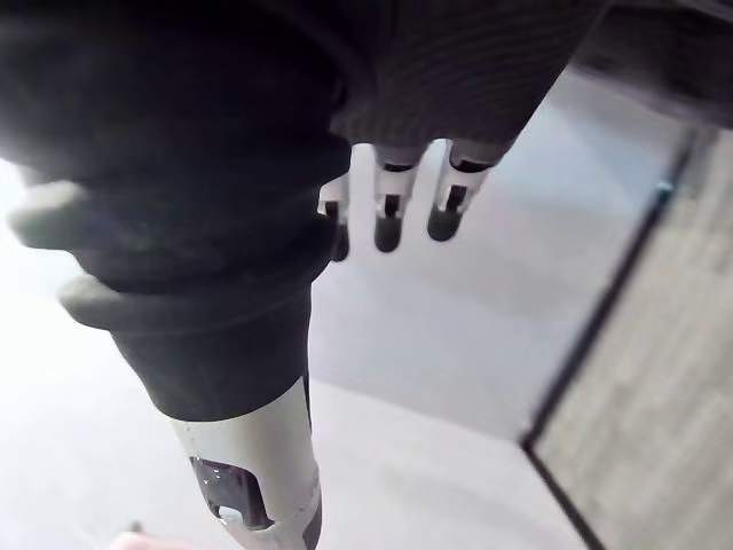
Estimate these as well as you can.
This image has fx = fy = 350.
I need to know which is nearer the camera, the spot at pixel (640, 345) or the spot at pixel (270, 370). spot at pixel (270, 370)
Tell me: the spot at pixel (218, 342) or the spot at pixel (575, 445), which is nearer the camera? spot at pixel (218, 342)
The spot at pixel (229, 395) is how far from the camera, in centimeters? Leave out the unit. 7.7
